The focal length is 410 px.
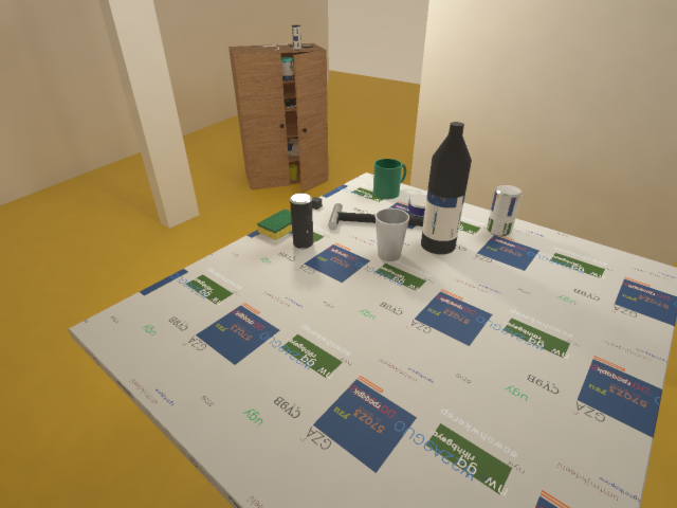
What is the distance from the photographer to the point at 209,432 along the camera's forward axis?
24.72 inches

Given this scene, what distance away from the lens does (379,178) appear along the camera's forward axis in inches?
49.35

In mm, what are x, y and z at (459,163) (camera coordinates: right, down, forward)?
(264, -197, 897)

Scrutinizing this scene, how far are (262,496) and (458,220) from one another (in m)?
0.711

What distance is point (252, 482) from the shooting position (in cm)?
56.6

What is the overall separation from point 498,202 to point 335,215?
42.7cm

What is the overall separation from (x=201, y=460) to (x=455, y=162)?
736mm

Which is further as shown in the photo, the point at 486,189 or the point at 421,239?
the point at 486,189

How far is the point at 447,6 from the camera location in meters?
1.377

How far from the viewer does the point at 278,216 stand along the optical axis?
113.1cm

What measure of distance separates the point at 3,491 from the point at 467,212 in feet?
5.229

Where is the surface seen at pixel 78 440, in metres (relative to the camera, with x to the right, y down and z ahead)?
(-0.849, 0.610, 1.346)

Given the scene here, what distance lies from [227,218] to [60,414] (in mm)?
1415

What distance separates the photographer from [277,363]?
73.9 centimetres

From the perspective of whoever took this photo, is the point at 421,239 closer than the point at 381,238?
No

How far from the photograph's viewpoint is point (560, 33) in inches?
47.79

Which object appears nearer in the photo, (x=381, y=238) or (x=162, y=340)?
(x=162, y=340)

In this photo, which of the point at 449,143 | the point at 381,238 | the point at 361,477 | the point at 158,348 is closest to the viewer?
the point at 361,477

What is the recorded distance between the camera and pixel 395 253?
3.242 feet

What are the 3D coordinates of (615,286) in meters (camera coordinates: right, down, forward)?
(0.619, 0.072, 0.921)

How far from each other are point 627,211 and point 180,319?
135.0 cm

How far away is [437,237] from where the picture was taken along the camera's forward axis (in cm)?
100.3

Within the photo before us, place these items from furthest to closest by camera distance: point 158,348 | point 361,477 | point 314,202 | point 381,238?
point 314,202, point 381,238, point 158,348, point 361,477
